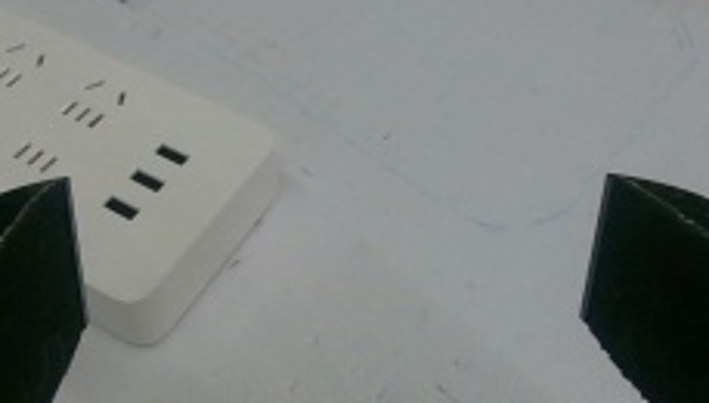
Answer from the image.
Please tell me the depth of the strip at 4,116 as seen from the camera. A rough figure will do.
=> 24 centimeters
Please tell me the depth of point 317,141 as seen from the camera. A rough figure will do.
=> 28 centimeters
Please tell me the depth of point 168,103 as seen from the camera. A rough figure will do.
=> 25 centimeters
